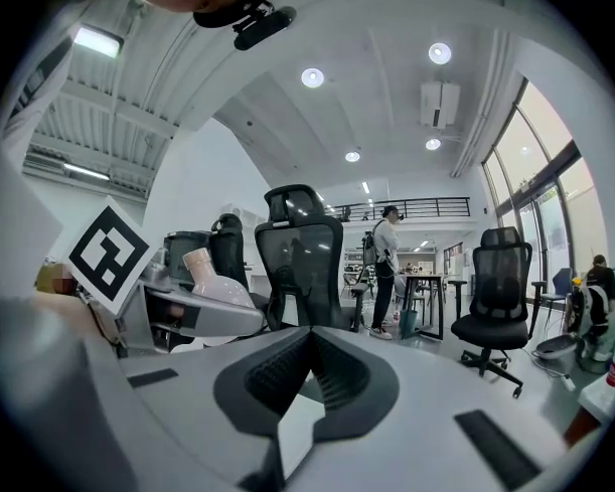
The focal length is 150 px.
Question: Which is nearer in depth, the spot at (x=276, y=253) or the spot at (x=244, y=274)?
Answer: the spot at (x=276, y=253)

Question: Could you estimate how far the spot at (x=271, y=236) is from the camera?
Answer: roughly 0.8 m

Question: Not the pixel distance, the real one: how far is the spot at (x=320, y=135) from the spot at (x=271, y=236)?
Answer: roughly 5.6 m

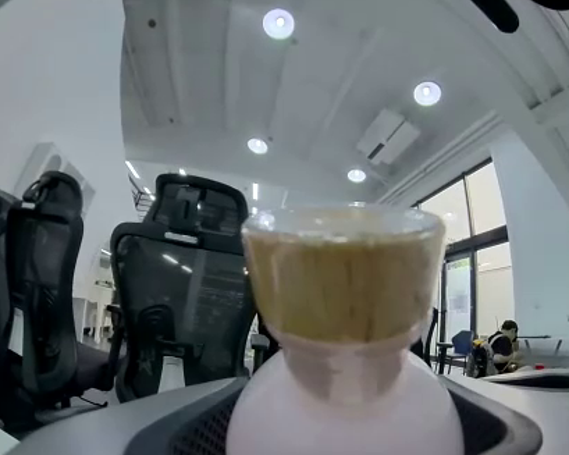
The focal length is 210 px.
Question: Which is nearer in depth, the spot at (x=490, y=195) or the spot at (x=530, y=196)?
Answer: the spot at (x=530, y=196)

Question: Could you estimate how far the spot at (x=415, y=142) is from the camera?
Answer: roughly 4.5 m

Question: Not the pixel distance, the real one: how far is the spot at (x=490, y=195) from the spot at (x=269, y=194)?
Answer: roughly 5.6 m

